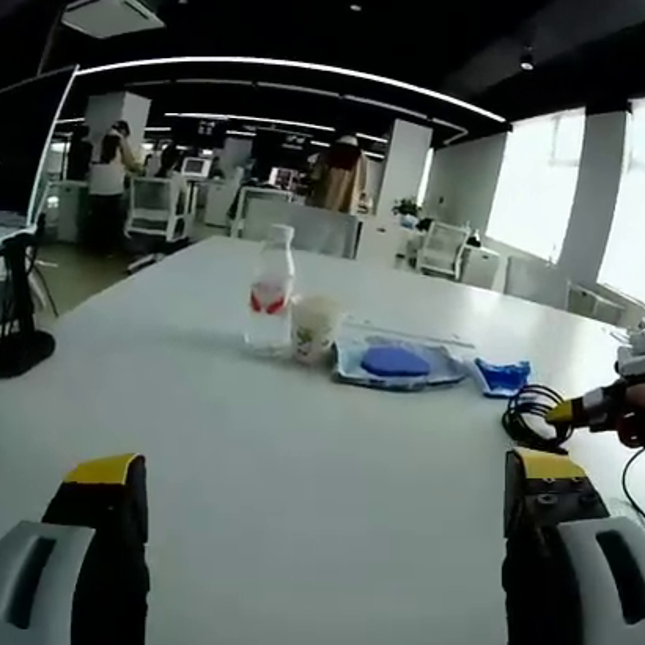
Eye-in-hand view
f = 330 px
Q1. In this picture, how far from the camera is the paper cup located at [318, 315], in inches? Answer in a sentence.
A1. The paper cup located at [318, 315] has a depth from the camera of 16.7 inches.

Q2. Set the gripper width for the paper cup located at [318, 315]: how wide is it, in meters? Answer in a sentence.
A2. From the image, the width of the paper cup located at [318, 315] is estimated at 0.060 meters.

